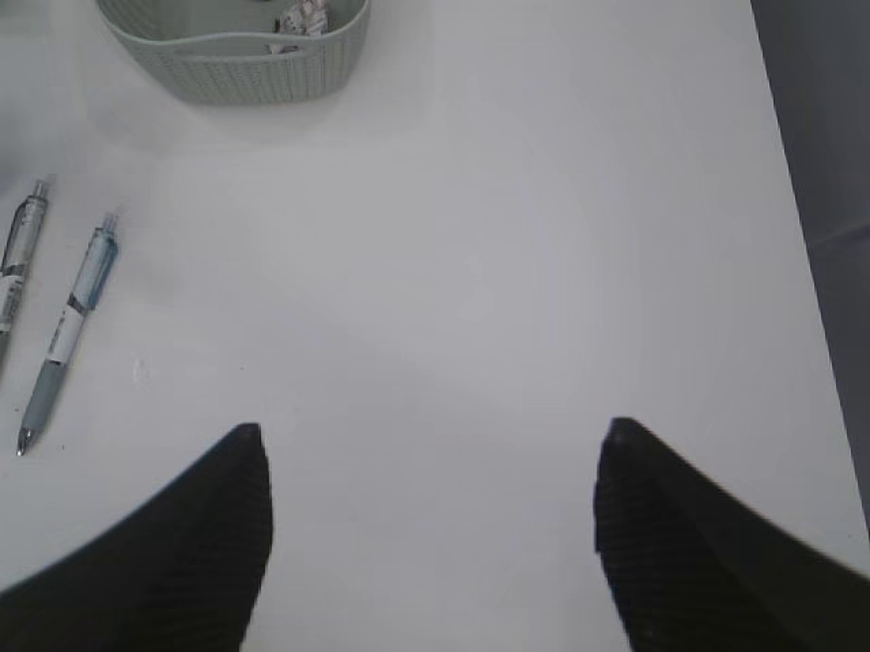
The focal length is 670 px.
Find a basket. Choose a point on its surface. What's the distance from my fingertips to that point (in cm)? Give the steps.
Where the fingertips would meet: at (432, 440), depth ≈ 12.1 cm
Basket: at (233, 61), depth ≈ 37.1 cm
Ahead = object depth - fingertip depth = 37.1 - 12.1 = 25.0 cm
Right of the fingertips ≈ -11.2 cm
Down from the fingertips ≈ -15.7 cm
Distance = √(ahead² + right² + down²) = √(25.0² + (-11.2)² + (-15.7)²) = 31.6 cm
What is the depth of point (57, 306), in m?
0.409
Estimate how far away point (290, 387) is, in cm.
41.5
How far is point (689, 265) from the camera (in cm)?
46.2
